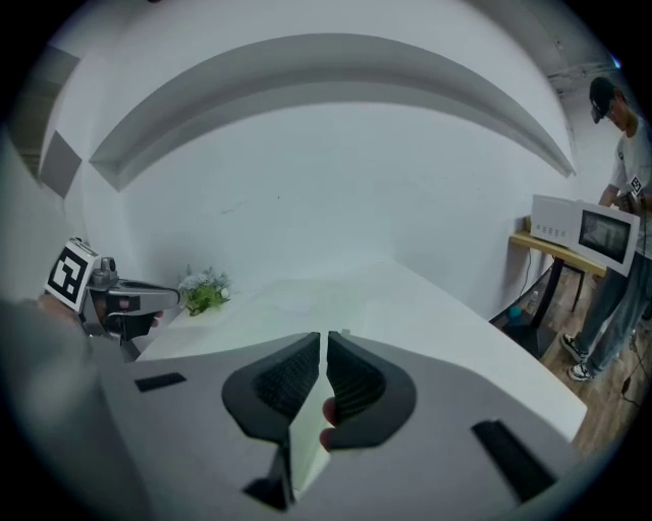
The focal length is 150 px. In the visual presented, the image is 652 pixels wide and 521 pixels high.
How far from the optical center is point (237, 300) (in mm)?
460

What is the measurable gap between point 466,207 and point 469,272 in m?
0.332

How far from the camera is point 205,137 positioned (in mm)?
344

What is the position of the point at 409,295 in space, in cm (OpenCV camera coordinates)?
(19.3, 8.9, 33.2)

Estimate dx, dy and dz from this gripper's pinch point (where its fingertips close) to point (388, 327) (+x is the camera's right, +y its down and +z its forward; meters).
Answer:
(0.120, 0.074, 0.151)

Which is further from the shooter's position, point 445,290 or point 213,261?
point 445,290

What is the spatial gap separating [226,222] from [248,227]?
76 mm

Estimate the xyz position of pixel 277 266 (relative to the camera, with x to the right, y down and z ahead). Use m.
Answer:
(-0.164, 0.027, 0.496)

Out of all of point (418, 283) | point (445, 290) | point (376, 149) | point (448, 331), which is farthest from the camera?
point (445, 290)

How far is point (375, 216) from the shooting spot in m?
0.485

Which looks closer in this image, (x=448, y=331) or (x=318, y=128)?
(x=448, y=331)

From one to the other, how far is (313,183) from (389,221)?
0.280 m

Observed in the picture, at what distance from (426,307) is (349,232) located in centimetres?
31.3

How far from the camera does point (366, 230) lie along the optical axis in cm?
49.6

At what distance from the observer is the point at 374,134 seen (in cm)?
40.6

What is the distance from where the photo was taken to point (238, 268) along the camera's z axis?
481 millimetres

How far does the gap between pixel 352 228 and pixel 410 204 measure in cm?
22.6

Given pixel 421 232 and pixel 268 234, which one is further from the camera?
pixel 421 232

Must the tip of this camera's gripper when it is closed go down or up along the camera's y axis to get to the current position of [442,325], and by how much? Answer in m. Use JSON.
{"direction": "down", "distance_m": 0.068}

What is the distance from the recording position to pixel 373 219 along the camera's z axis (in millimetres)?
487

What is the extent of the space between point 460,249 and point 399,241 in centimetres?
34.9

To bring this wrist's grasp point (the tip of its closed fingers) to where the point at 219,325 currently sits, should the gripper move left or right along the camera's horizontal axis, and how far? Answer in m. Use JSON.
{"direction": "left", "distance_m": 0.284}

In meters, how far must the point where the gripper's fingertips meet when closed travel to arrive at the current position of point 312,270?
0.410

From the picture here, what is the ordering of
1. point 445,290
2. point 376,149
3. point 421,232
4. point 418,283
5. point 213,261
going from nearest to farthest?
point 418,283 → point 376,149 → point 213,261 → point 421,232 → point 445,290

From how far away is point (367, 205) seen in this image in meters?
0.472

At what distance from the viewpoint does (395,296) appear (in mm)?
338

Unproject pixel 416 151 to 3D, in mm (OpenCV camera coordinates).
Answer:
(313, -377, 431)
